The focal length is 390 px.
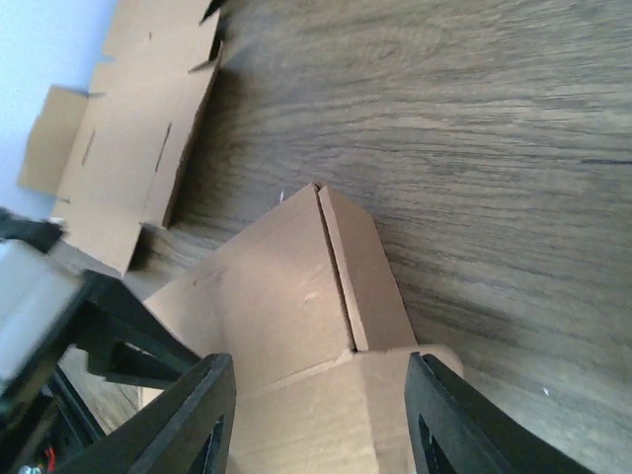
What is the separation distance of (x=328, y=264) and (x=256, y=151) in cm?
17.8

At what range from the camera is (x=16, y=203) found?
633mm

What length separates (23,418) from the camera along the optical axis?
17.2 centimetres

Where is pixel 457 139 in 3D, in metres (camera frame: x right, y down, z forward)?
(0.079, -0.054, 0.212)

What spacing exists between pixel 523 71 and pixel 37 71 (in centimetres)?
72.8

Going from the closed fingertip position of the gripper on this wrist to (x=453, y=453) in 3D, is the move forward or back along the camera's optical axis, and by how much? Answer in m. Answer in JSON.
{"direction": "back", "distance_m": 0.030}

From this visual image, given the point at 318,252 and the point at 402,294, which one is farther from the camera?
the point at 402,294

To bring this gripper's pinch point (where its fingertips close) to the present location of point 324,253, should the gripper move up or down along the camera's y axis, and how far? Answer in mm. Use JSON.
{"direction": "up", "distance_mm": 27}

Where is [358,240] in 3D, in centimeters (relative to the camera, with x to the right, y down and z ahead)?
(2.3, 0.2, 19.9)

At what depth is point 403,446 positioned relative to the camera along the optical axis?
137mm

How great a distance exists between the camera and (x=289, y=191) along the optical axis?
0.949 ft

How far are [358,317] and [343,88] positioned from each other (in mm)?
182

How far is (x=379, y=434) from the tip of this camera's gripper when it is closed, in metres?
0.065

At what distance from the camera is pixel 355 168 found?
0.831 ft

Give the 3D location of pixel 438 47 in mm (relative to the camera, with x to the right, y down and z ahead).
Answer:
(76, -116, 234)

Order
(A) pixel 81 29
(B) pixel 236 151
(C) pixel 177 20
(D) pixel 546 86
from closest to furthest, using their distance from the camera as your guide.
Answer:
1. (D) pixel 546 86
2. (B) pixel 236 151
3. (C) pixel 177 20
4. (A) pixel 81 29

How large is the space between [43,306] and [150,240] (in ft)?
0.852

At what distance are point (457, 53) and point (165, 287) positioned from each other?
24.3 cm

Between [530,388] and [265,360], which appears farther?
[265,360]

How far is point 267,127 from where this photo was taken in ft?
1.071

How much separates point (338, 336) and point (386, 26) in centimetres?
21.8

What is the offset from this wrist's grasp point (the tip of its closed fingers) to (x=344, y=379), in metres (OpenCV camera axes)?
(0.011, 0.025, 0.064)

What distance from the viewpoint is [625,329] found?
0.148 m

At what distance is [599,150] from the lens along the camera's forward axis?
16.7 cm

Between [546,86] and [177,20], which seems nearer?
[546,86]

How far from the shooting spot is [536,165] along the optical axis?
0.183 metres

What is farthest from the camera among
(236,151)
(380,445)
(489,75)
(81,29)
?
(81,29)
